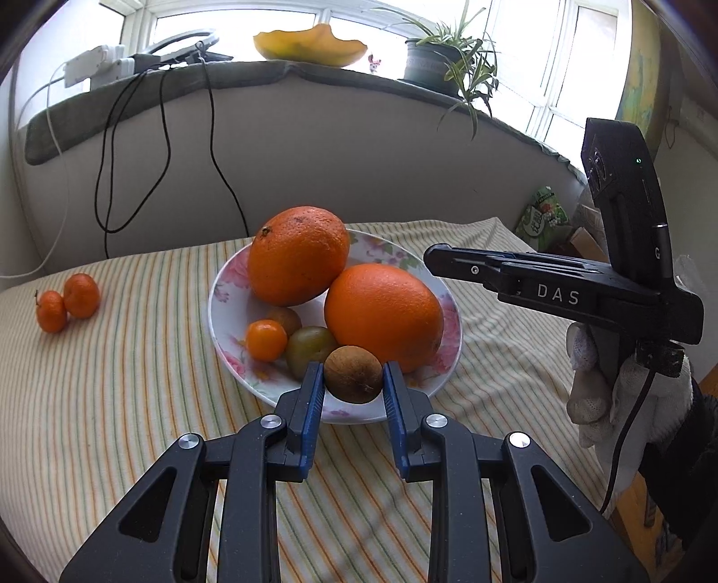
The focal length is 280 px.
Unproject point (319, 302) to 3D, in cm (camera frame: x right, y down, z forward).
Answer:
(-2.7, 0.3, 21.5)

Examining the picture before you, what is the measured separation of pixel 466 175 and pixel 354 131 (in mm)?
287

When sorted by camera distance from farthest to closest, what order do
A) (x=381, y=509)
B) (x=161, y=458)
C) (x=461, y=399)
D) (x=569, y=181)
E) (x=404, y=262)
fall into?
(x=569, y=181) > (x=404, y=262) > (x=461, y=399) > (x=381, y=509) > (x=161, y=458)

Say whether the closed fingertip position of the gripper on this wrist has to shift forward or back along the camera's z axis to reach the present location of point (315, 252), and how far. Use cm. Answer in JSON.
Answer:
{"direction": "forward", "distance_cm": 2.6}

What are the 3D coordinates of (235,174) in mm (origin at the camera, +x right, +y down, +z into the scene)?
(-171, -178, 343)

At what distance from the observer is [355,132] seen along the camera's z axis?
372 millimetres

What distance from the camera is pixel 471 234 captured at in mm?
357

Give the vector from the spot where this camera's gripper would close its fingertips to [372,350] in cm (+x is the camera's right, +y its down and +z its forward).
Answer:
(1.0, -0.7, 1.5)

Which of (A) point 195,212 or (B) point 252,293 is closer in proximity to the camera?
(B) point 252,293

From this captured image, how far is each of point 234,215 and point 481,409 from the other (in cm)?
41.1

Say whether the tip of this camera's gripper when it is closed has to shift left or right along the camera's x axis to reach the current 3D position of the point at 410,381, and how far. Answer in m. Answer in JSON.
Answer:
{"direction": "right", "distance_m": 0.034}

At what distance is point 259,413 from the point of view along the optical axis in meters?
0.148

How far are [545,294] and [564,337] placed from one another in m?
0.230

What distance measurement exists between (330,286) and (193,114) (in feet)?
1.017

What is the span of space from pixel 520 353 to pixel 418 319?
14.3 cm

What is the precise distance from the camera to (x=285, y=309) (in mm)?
176

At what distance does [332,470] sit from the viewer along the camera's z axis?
131 millimetres

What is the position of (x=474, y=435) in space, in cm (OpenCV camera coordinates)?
(3.8, 4.3, 7.3)

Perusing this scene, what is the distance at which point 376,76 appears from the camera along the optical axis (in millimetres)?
319

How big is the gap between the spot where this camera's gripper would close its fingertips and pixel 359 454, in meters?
0.056

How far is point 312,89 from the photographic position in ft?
0.980

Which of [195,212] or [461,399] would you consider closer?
[461,399]

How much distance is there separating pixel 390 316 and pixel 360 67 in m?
1.132

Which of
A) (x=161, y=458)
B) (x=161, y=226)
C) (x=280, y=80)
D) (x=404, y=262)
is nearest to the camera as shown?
(x=161, y=458)

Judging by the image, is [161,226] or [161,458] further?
[161,226]

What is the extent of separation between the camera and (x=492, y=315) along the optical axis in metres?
0.252

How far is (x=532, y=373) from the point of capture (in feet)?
0.657
